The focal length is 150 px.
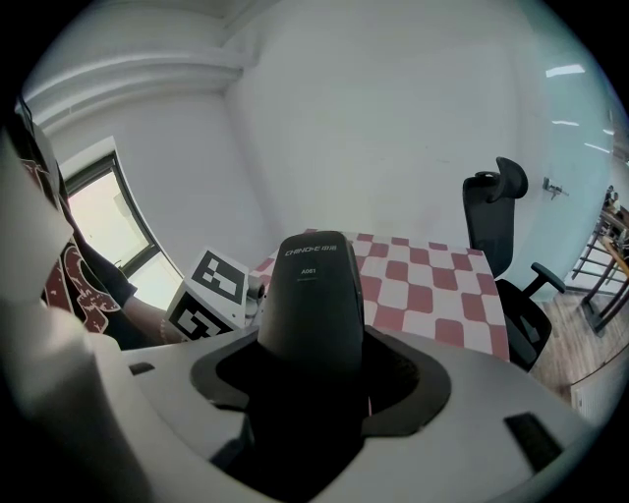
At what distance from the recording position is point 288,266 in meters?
0.102

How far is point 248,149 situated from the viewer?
1.158m

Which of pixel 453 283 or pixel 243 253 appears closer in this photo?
pixel 453 283

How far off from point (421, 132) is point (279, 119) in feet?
3.214

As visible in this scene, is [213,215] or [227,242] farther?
[227,242]

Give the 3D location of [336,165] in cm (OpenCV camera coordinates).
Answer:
(13.9, -62.6, 96.7)

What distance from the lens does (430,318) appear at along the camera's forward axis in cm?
27.3

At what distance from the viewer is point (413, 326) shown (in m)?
0.274

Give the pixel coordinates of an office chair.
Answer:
(496, 211)

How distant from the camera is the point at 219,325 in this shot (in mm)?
102

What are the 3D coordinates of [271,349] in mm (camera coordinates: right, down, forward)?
(-25, 53, 72)

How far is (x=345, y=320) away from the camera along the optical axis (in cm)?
7.9

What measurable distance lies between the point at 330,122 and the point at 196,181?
1.108 m

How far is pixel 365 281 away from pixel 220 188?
1405 millimetres

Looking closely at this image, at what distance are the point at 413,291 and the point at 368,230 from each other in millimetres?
895

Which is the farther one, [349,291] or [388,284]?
[388,284]

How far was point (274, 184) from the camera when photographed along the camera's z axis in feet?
4.235

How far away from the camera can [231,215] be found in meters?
1.281
